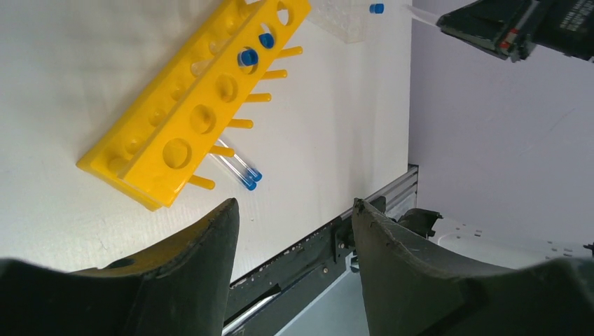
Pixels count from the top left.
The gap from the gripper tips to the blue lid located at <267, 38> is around 7 in.
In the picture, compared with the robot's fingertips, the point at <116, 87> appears higher.
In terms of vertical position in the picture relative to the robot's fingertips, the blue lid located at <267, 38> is further up.
